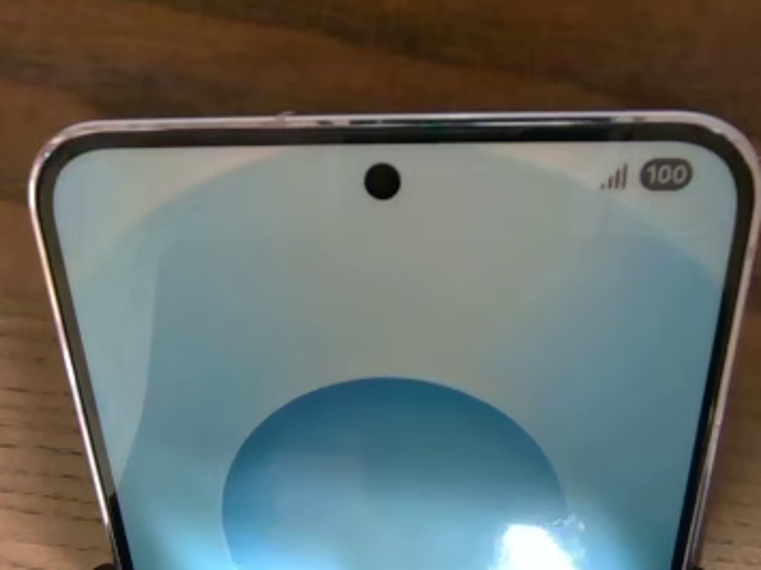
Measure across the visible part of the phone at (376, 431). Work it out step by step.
True size ≈ 6.8 cm
Endpoints: (84, 431), (714, 431)
Size in pixels = 714 - 84 = 630 px
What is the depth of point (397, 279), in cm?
6.7
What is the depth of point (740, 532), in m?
0.090
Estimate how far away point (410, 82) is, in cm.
6.9
